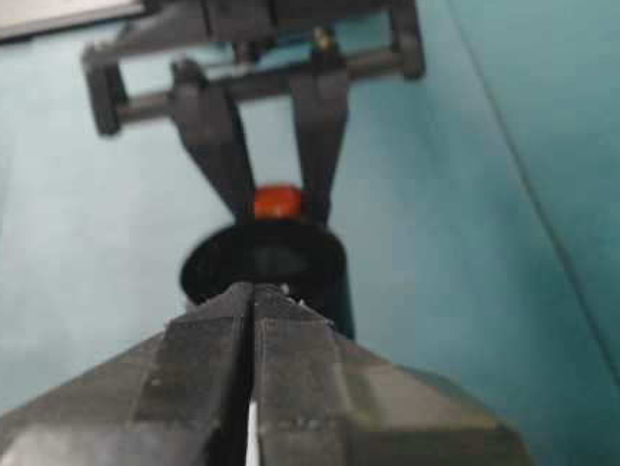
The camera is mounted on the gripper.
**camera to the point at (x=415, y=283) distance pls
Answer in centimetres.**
49.9 cm

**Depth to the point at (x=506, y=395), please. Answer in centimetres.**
43.1 cm

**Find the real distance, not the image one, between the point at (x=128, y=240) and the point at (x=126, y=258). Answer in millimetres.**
18 mm

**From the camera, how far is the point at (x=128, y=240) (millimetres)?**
567 mm

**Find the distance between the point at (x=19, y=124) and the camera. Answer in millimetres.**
697 mm

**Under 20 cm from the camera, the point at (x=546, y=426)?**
no

